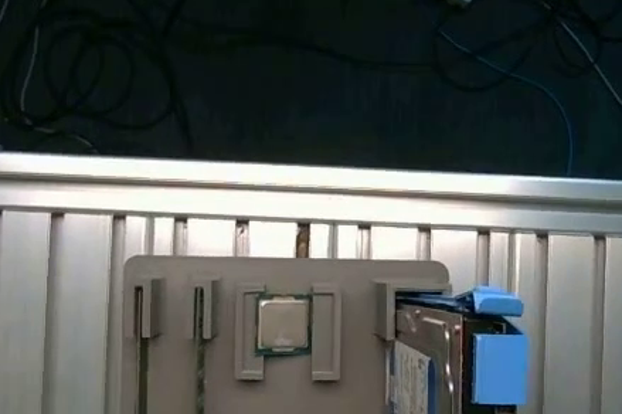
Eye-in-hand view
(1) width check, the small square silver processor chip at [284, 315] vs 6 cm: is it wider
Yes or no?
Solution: no
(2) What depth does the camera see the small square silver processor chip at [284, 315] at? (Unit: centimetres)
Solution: Maybe 34.8 cm.
